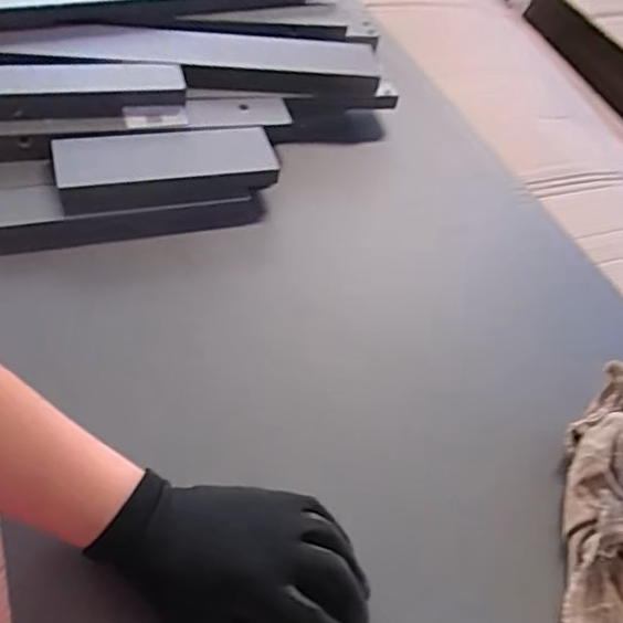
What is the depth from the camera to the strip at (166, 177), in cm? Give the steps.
Edges: (53, 177), (278, 160)
True span parallel to the image plane: about 21.3 cm
Span in the image = sqrt((278 - 53)^2 + (177 - 160)^2) = 226 px
Focal length: about 640 px
Depth = focal length * true span / span in the image = 640 * 21.3 / 226 = 60.3 cm
